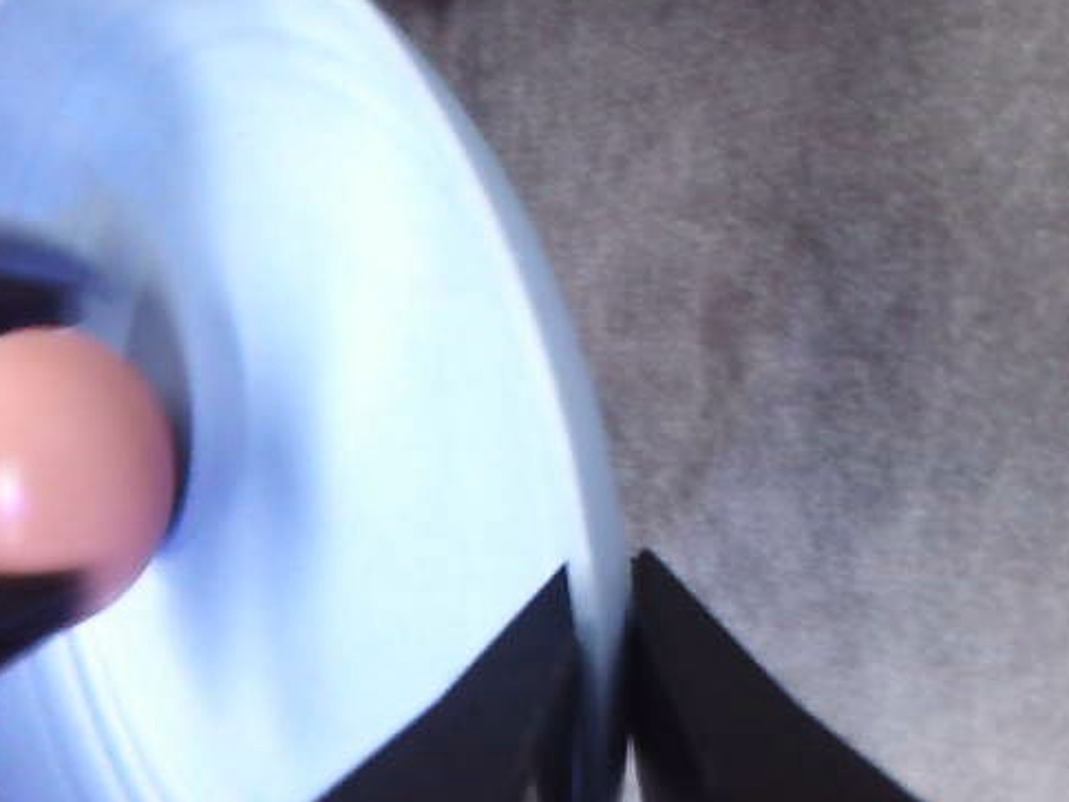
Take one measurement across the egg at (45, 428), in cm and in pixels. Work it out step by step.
Actual size ≈ 4.4 cm
Edges: (21, 575), (62, 331)
Size in pixels = √((62 - 21)² + (575 - 331)²) = 247 px
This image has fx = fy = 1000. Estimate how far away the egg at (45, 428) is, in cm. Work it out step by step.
Distance = focal length · actual size / size in pixels = 1000 · 4.4 / 247 = 17.8 cm
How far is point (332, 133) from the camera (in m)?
0.15
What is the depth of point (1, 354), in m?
0.18
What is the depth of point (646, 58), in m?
0.24
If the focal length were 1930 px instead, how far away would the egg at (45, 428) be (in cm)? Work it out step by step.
Distance = focal length · actual size / size in pixels = 1930 · 4.4 / 247 = 34.4 cm
